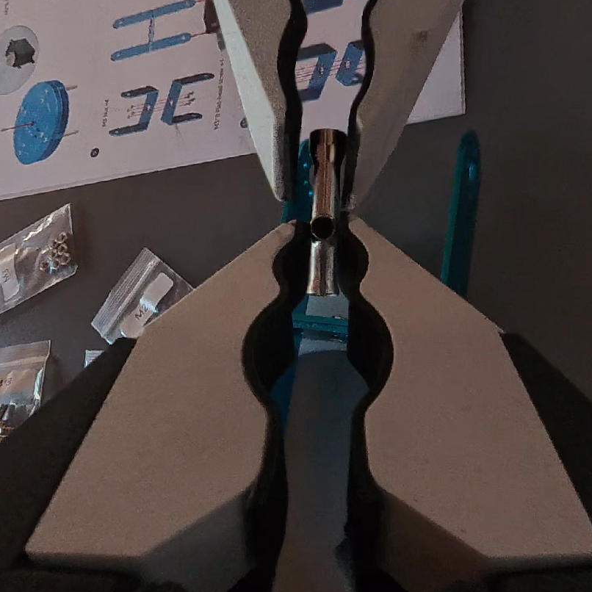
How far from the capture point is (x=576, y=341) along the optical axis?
0.17m

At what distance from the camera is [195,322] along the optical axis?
101mm

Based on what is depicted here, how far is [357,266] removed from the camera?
0.12 m

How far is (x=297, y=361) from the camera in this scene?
0.21m

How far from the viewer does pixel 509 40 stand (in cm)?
21.1
